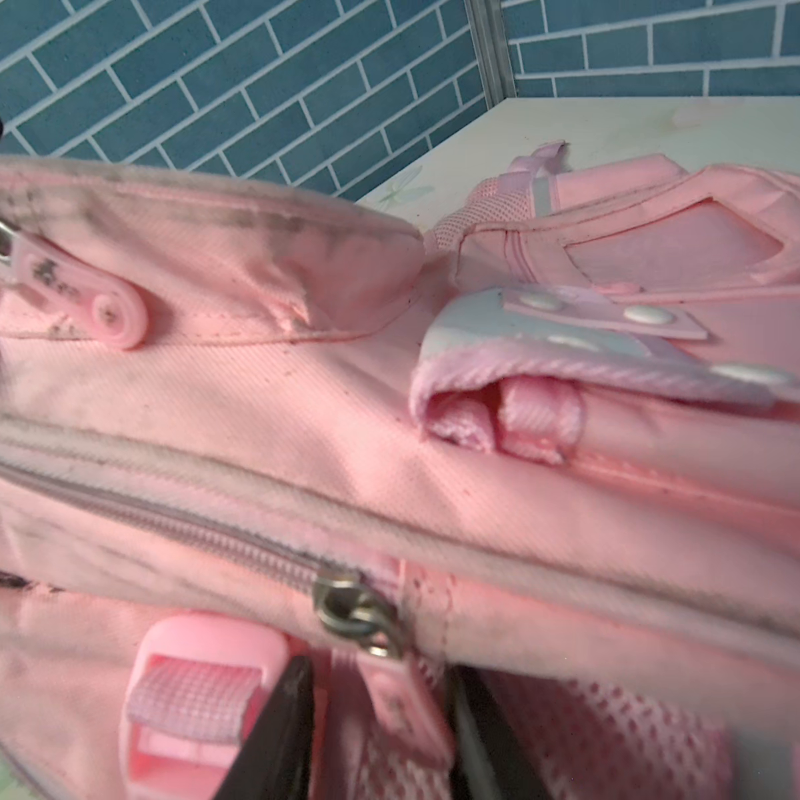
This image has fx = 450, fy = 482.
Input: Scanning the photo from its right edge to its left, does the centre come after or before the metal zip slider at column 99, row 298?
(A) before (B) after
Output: A
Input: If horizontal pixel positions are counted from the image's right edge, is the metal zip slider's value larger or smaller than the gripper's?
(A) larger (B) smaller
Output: A
